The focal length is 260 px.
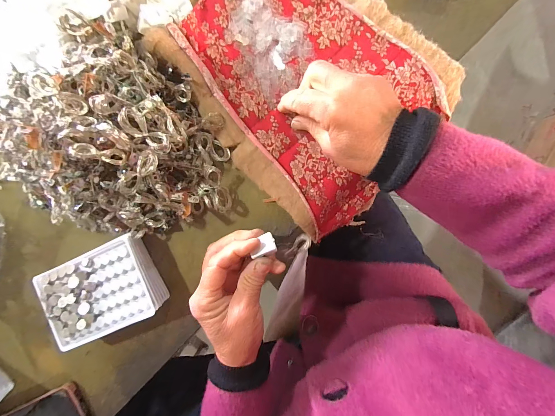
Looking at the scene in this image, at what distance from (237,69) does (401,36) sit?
0.182 meters

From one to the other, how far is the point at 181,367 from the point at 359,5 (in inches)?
24.54

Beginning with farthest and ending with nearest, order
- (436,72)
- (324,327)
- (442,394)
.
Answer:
1. (324,327)
2. (436,72)
3. (442,394)

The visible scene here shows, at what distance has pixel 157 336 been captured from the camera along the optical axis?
1.099ft

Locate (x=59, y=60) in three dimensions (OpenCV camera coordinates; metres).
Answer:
(-0.227, -0.154, 0.276)

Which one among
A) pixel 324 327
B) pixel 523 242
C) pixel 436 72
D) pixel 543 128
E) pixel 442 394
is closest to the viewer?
pixel 442 394

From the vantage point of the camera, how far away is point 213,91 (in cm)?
29.1

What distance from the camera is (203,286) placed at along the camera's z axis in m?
0.253

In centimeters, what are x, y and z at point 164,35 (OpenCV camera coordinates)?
(-11.9, -18.1, 27.8)

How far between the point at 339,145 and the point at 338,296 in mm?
284

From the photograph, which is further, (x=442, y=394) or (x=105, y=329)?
(x=105, y=329)

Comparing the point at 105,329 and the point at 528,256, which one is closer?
the point at 528,256

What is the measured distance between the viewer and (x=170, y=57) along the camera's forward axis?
0.920 feet

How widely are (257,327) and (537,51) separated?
1318 mm

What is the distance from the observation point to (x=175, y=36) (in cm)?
28.2

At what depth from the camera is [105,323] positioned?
0.998 ft

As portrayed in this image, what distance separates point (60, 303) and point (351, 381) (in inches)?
13.11

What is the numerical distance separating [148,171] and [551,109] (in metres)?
1.295

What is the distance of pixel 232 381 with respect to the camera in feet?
0.876

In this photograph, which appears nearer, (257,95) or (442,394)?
(442,394)

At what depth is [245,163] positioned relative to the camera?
12.21 inches

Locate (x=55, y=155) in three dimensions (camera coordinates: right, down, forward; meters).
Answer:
(-0.214, -0.051, 0.255)

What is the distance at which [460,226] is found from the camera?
247 millimetres
